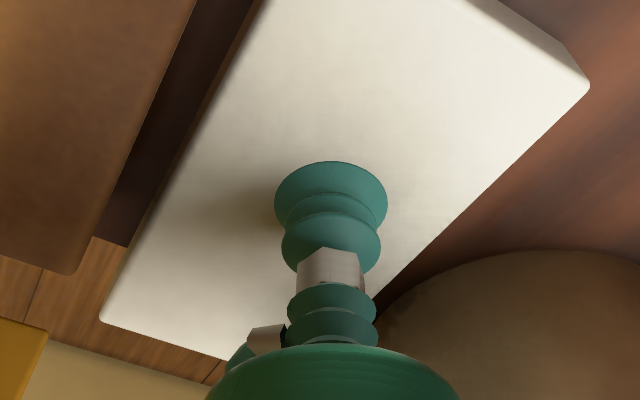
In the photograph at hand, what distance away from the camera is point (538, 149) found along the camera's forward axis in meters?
0.131

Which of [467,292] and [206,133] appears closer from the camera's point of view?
[206,133]

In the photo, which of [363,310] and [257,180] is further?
[257,180]

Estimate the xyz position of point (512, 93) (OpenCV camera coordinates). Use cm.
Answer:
(3.6, -2.0, 10.1)

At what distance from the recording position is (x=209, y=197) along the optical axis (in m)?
0.119

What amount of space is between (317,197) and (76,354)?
1663mm

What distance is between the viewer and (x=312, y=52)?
9.6cm

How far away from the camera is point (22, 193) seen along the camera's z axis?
10.2cm

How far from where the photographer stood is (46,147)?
9.5 cm

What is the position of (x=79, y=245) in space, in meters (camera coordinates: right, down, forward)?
(-0.049, 0.009, 0.112)

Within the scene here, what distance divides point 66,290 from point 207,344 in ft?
4.593

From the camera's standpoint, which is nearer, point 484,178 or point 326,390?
point 326,390

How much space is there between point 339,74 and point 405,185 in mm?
30

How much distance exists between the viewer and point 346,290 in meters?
0.093

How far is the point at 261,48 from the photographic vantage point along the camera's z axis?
0.313 feet

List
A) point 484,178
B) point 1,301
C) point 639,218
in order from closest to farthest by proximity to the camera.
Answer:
point 484,178
point 639,218
point 1,301

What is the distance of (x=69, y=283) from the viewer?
138.0 cm

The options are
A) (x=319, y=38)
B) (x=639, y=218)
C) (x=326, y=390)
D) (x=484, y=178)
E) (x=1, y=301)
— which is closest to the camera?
(x=326, y=390)

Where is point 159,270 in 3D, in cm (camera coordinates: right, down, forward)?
(-4.0, 1.7, 13.5)

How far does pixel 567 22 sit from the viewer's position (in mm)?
110

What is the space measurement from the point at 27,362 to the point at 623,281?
176mm

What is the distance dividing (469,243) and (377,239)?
5.5cm
